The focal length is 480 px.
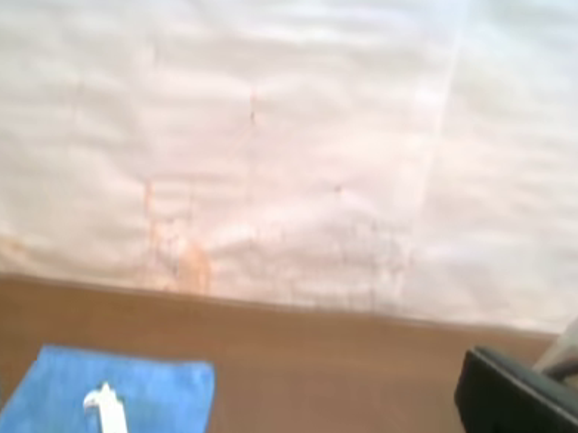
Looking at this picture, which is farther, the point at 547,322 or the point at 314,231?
the point at 547,322

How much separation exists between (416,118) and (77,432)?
69.5 centimetres

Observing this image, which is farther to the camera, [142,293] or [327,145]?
[142,293]

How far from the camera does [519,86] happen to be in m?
0.78

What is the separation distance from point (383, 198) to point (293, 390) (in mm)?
353

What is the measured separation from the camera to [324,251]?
2.941 feet

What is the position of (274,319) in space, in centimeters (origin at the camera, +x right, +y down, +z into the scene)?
(-3.1, 19.6, 92.5)

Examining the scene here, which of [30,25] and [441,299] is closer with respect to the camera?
[30,25]

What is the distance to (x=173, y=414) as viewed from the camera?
0.70 metres

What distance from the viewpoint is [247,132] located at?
2.602 feet

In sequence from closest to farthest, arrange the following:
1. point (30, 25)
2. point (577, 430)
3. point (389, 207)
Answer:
1. point (577, 430)
2. point (30, 25)
3. point (389, 207)

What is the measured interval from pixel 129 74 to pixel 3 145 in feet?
0.89

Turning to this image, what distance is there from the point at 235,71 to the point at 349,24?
0.603 ft

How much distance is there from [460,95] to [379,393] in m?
0.49

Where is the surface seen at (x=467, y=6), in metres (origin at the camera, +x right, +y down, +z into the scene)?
(0.255, -0.304, 0.725)

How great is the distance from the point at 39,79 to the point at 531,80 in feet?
2.54

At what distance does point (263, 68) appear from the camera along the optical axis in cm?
74.9

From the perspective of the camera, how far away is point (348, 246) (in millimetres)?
892

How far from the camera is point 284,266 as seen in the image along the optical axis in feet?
2.98

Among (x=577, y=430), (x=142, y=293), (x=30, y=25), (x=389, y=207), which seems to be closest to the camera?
(x=577, y=430)

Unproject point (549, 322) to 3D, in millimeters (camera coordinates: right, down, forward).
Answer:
(479, 197, 977)

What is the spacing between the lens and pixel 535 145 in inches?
32.40

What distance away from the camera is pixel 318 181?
0.84 metres
